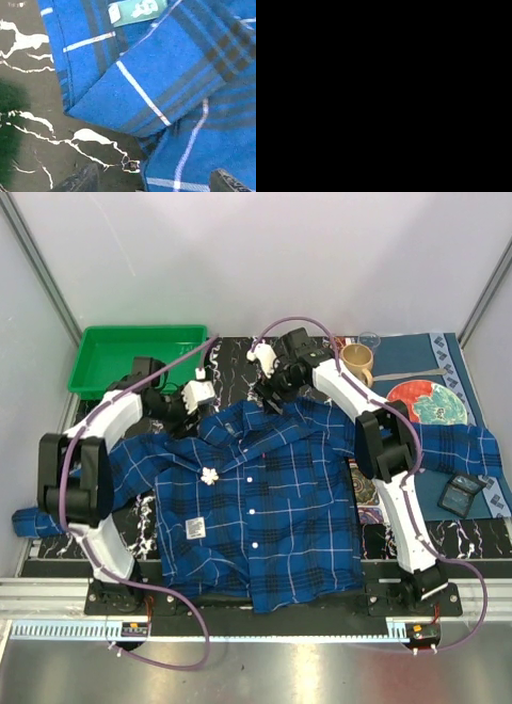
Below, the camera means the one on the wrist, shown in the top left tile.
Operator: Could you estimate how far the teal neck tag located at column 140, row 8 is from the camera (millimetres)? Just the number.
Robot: 228
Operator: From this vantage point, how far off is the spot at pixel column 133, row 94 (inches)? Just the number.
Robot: 8.4
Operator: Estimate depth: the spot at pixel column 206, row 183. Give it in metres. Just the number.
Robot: 0.172
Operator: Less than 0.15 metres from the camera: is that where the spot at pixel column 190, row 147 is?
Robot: no
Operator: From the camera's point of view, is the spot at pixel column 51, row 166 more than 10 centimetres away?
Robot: yes
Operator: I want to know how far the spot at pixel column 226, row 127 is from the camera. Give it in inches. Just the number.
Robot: 7.3
